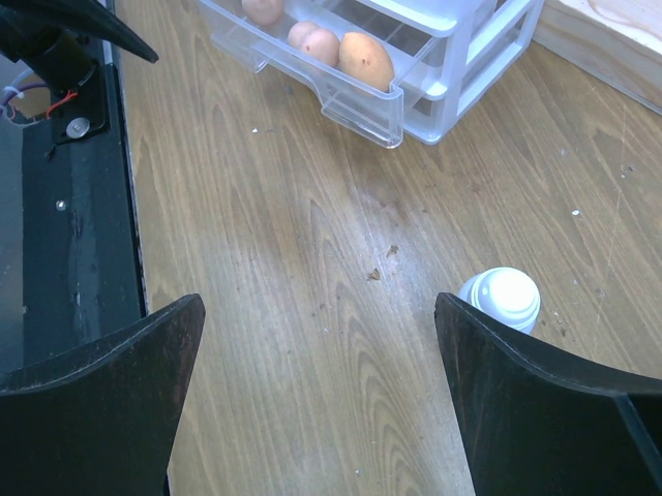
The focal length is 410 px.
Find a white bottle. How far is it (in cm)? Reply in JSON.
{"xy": [504, 293], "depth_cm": 19.6}
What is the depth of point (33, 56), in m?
0.45
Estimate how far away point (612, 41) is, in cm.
36.7
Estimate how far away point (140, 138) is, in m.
0.47
